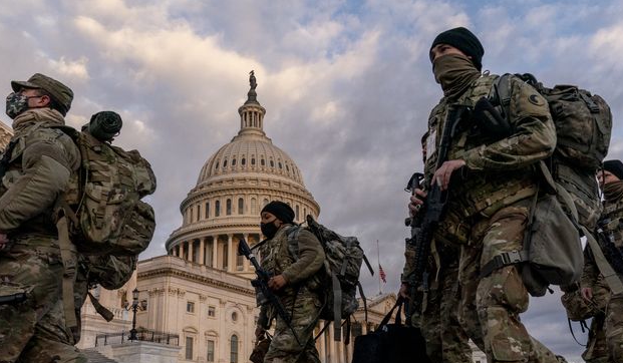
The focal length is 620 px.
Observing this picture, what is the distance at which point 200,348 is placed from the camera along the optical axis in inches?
2370

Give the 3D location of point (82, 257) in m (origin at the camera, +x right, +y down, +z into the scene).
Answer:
(-1.61, 0.54, 4.46)

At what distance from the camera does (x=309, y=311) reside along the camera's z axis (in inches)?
244

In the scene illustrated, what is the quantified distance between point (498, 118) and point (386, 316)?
193 centimetres

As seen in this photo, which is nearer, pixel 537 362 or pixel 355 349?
pixel 537 362

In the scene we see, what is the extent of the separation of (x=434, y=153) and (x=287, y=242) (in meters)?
2.64

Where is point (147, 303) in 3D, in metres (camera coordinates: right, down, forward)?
(-14.94, 11.18, 57.44)

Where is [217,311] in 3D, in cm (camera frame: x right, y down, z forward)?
(-950, 1315, 6305)

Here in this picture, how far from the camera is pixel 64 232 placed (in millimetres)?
3960

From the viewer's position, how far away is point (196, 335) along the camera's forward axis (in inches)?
2361

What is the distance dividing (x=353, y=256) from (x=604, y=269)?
335 cm

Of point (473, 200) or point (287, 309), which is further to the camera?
point (287, 309)

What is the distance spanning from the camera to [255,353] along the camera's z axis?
6.76 m

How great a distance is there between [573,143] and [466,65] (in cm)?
91

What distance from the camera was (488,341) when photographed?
331 cm

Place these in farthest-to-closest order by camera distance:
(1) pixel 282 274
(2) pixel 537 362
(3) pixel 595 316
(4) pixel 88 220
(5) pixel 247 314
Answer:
(5) pixel 247 314, (3) pixel 595 316, (1) pixel 282 274, (4) pixel 88 220, (2) pixel 537 362

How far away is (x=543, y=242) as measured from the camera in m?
3.48

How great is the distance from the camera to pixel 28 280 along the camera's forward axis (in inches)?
151

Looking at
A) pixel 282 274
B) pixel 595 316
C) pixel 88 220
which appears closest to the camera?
pixel 88 220

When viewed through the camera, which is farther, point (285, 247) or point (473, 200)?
point (285, 247)

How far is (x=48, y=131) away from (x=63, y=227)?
64 cm

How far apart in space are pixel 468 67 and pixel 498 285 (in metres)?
1.67

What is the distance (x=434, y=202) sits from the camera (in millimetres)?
3941
